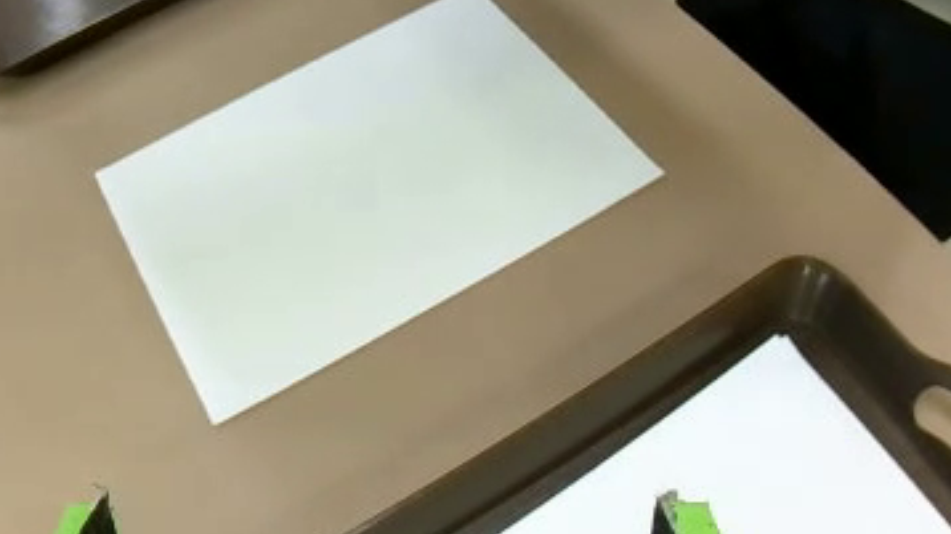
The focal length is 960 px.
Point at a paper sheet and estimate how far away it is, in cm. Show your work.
Position in the image: (410, 163)
Edges: (156, 299), (568, 78)
Size in the image = sqrt((568 - 156)^2 + (299 - 78)^2) = 468 px
Actual size: about 29.1 cm
Distance from the camera = focal length * actual size / size in the image = 960 * 29.1 / 468 = 59.7 cm
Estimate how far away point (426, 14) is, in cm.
65.4
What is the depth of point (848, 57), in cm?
67.9
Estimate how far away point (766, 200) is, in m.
0.528
